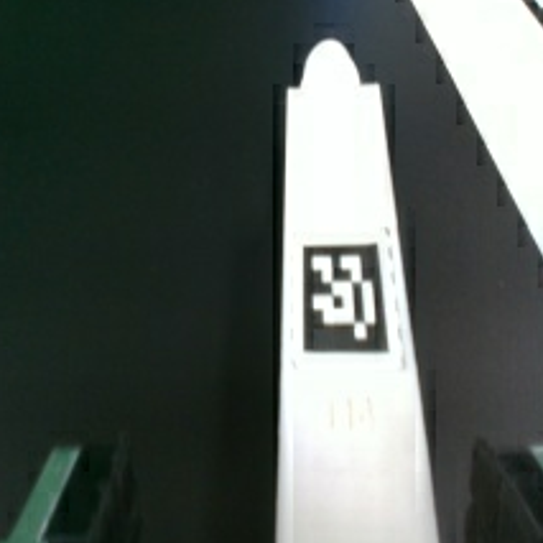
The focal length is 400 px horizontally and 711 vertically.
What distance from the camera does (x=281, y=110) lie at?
184 mm

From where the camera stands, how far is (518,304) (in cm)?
13.2

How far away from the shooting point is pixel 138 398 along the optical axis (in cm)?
12.9

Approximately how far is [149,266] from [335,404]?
89 mm

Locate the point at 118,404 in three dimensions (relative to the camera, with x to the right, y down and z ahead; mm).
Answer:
(-48, 24, 129)

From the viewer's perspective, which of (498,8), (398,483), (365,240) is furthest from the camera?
(498,8)

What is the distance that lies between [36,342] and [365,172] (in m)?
0.12

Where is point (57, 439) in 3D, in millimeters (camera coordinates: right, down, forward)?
(-66, 29, 125)

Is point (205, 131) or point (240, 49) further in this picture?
point (240, 49)

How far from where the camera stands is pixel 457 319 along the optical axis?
132 mm

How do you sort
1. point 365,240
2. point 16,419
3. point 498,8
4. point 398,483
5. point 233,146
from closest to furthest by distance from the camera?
1. point 398,483
2. point 365,240
3. point 16,419
4. point 233,146
5. point 498,8

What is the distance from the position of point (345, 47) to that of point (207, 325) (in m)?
0.11

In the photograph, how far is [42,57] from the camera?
0.22m

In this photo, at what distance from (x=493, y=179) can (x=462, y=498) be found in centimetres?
8.0

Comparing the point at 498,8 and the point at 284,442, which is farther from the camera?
the point at 498,8

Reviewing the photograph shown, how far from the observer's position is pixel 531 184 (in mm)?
152

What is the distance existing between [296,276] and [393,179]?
7.3 centimetres

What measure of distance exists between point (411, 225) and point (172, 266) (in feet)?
0.29

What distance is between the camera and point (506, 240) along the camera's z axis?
5.63 inches

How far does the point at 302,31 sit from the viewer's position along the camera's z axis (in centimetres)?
20.9

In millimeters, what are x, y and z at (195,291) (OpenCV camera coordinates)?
(-27, 4, 145)

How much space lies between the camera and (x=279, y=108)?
0.606 ft

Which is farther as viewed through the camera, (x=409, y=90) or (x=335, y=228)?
(x=409, y=90)
